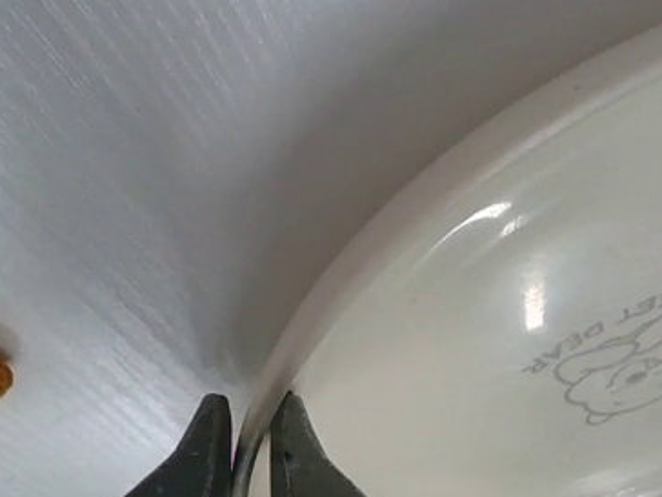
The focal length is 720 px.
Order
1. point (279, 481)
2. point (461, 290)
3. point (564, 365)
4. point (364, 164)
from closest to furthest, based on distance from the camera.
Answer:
point (279, 481) < point (364, 164) < point (461, 290) < point (564, 365)

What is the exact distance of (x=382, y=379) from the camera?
15.6 centimetres

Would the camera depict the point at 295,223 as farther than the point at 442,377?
No

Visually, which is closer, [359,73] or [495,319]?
[359,73]

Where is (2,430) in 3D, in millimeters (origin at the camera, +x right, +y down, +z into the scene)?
(-70, 39, 145)

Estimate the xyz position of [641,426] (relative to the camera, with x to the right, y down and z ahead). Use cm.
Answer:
(8.4, 4.9, 19.6)

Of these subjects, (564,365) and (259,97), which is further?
(564,365)

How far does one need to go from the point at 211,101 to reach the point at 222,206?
0.020 m

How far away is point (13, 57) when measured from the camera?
9.5 cm

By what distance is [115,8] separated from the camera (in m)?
0.094

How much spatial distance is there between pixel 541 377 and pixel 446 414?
23 mm

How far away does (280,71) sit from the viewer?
4.17 inches

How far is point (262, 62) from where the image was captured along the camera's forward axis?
104mm

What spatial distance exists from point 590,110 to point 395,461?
100 mm

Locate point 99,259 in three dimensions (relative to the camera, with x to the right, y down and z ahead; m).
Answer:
(-0.040, 0.002, 0.120)

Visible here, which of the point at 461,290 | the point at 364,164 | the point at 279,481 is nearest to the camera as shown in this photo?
the point at 279,481

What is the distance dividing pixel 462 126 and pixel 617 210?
3.8 centimetres

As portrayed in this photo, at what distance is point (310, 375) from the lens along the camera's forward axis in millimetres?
147

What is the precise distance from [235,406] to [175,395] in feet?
0.045

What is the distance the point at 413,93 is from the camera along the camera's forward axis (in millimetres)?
114

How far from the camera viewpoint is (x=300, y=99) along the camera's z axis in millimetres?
110

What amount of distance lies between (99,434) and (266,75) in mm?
92

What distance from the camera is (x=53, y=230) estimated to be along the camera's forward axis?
115mm
